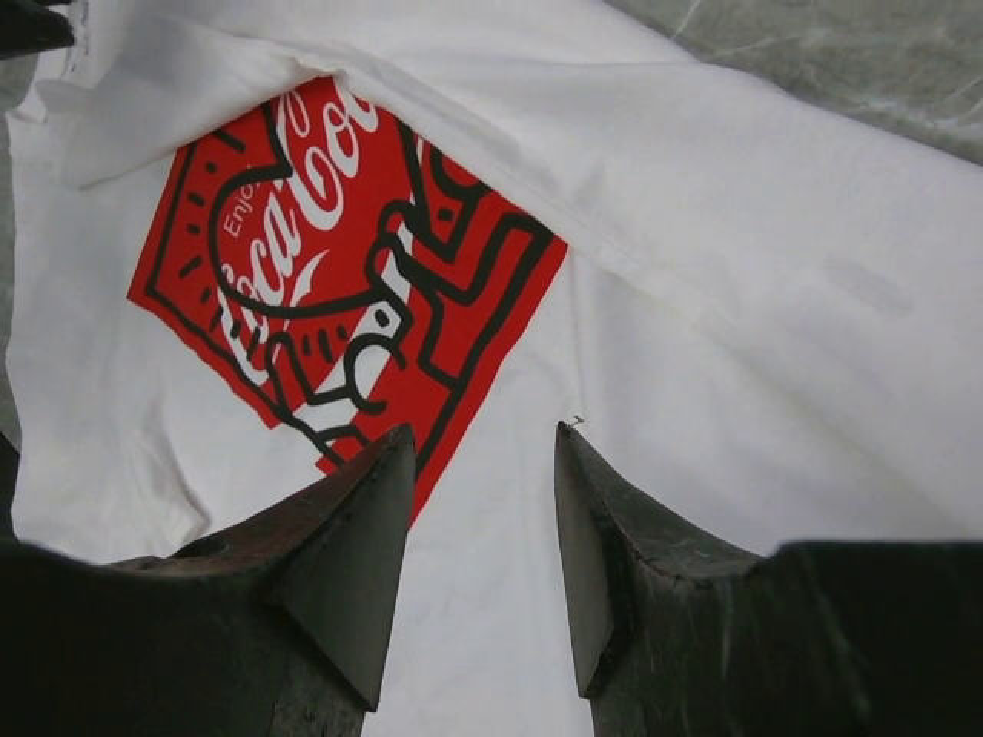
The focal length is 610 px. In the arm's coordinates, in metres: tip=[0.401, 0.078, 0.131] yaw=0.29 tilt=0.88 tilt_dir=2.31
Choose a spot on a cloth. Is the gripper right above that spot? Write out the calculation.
Cloth: at (479, 223)
Going straight down, the gripper lands at: (624, 384)
Gap right in the image ≈ -0.068 m
Gap up in the image ≈ 0.069 m
Image right, in the arm's axes = (cos(yaw), sin(yaw)) = (cos(0.29), sin(0.29)) = (0.958, 0.286)
Image up, in the arm's axes = (-sin(yaw), cos(yaw)) = (-0.286, 0.958)
Move = gap right × image right + gap up × image up = -0.068 × (0.958, 0.286) + 0.069 × (-0.286, 0.958) = (-0.085, 0.047) m
New position = tip + move = (0.401, 0.078) + (-0.085, 0.047) = (0.316, 0.125) m
Distance to move = √((-0.085)² + 0.047²) = 0.097 m
Lined up (within 0.02 m)? 0.097 ≥ 0.02, so no
